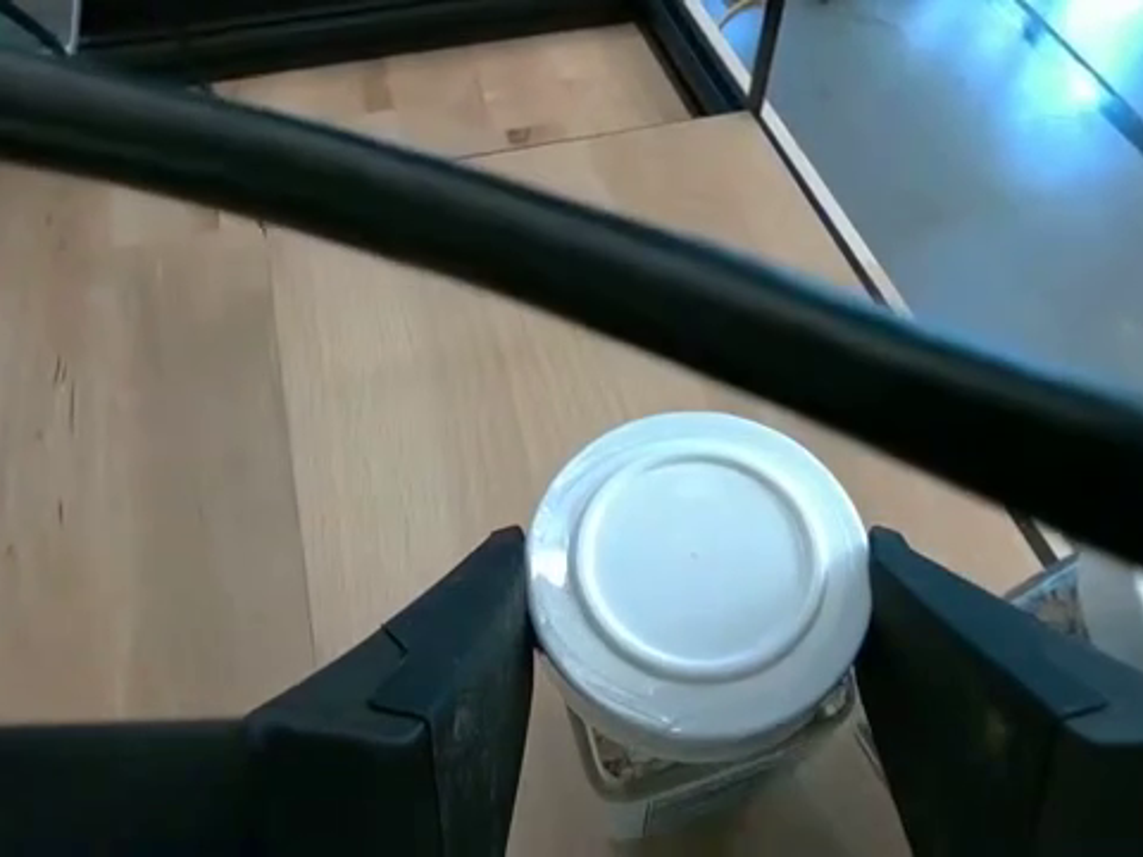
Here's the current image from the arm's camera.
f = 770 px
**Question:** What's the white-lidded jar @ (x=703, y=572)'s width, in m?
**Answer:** Something like 0.041 meters.

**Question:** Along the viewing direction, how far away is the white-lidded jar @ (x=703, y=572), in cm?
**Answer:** Estimated at 9.2 centimeters.

